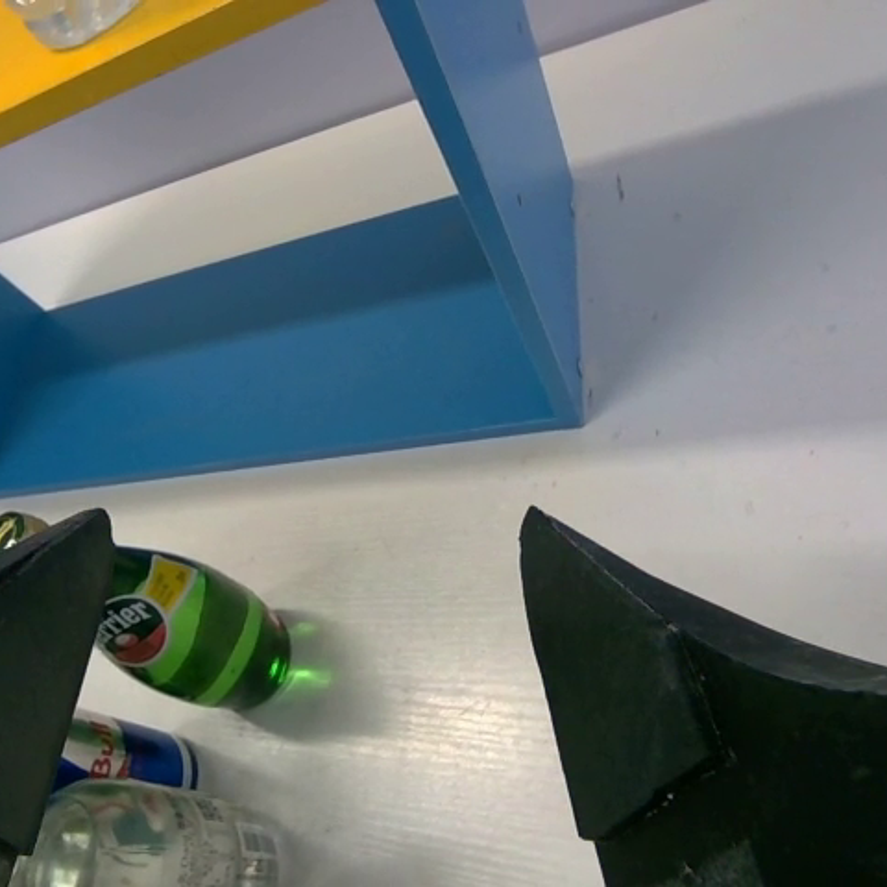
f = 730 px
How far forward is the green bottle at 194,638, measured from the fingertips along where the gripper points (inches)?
3 in

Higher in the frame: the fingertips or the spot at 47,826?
The fingertips

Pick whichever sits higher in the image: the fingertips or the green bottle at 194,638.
The fingertips

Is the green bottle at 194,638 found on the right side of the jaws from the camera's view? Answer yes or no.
No

